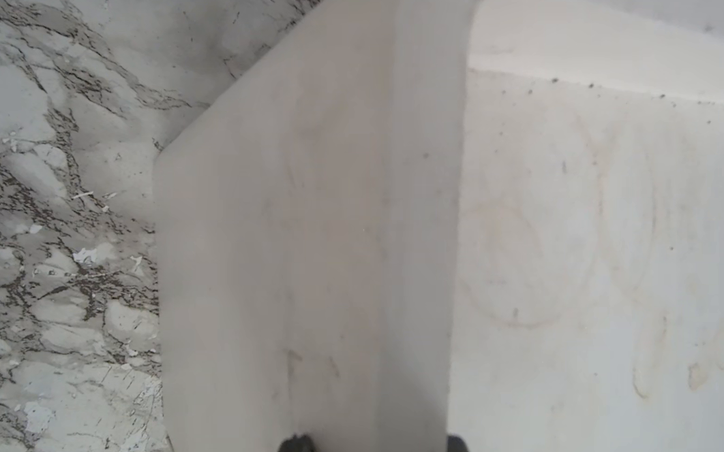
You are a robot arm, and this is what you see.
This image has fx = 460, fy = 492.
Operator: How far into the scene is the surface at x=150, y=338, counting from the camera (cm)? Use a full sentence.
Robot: The camera is separated from the surface at x=150, y=338 by 30.2 centimetres.
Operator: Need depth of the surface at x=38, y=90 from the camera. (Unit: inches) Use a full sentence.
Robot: The range from the camera to the surface at x=38, y=90 is 10.4 inches.
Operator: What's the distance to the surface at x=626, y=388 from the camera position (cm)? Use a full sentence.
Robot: From where the picture was taken, the surface at x=626, y=388 is about 16.7 centimetres away.
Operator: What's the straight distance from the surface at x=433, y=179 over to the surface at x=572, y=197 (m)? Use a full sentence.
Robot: The surface at x=572, y=197 lies at a distance from the surface at x=433, y=179 of about 0.094 metres.
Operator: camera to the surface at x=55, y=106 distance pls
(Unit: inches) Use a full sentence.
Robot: The surface at x=55, y=106 lies at roughly 10.6 inches from the camera.
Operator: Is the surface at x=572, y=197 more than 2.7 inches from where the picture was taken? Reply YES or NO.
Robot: YES
